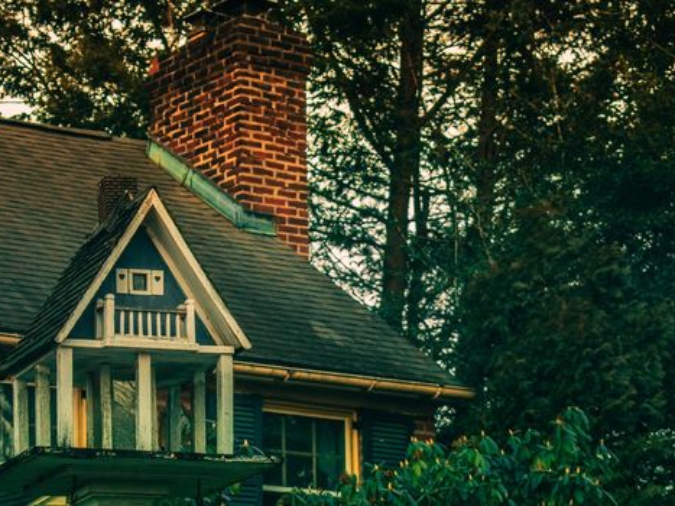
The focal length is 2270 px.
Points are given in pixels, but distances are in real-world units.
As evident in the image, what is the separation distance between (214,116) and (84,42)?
6.17 meters

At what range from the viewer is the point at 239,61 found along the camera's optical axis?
2494 cm

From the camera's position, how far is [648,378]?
23.6m

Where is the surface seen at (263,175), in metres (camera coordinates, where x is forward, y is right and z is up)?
(24.68, -0.80, 0.84)

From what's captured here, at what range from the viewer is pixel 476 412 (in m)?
24.1

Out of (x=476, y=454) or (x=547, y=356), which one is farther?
(x=547, y=356)

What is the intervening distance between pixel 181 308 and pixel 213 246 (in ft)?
22.8

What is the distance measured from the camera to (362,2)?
30.2 metres

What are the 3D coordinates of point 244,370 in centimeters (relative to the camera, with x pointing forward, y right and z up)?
(2058, -84, -107)

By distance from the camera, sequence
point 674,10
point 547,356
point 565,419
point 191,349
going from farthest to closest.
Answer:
point 674,10
point 547,356
point 565,419
point 191,349

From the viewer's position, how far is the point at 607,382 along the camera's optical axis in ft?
75.7

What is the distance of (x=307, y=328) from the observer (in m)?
22.1

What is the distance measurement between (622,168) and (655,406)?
5938 millimetres

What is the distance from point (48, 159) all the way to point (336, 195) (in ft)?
28.0

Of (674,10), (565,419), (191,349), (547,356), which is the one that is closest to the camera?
(191,349)

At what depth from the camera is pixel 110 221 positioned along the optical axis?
669 inches

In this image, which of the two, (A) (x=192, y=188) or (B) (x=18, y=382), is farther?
(A) (x=192, y=188)

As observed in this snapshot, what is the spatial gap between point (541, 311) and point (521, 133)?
601 cm

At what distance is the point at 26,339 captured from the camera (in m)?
16.8

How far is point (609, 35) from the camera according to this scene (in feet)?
102

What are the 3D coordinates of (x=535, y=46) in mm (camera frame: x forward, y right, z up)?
(30949, 2693, 2801)

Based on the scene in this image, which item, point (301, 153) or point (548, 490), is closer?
point (548, 490)

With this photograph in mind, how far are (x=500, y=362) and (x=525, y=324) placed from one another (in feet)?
2.91
